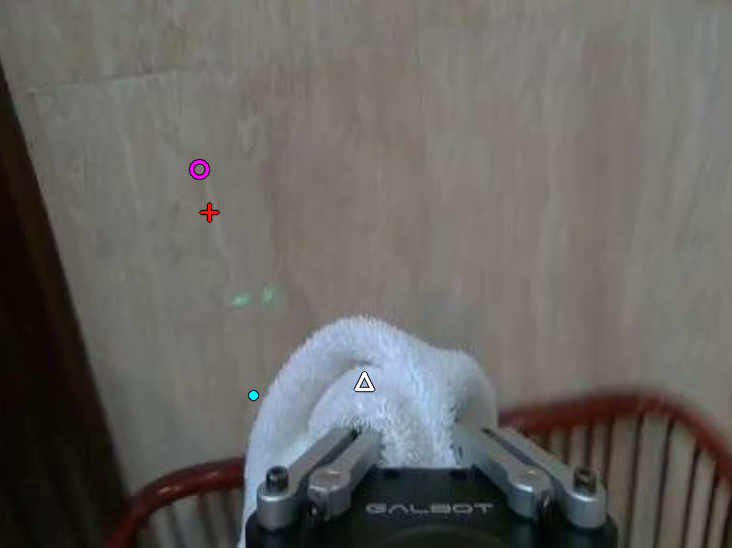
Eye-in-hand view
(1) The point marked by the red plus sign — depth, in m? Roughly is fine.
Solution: 0.31
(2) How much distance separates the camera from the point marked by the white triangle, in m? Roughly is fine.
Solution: 0.18
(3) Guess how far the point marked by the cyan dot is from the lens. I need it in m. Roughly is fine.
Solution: 0.36
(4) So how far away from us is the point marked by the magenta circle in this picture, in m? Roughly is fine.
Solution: 0.30
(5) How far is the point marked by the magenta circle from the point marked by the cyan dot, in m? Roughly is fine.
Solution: 0.14
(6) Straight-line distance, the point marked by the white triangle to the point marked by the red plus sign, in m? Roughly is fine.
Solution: 0.18
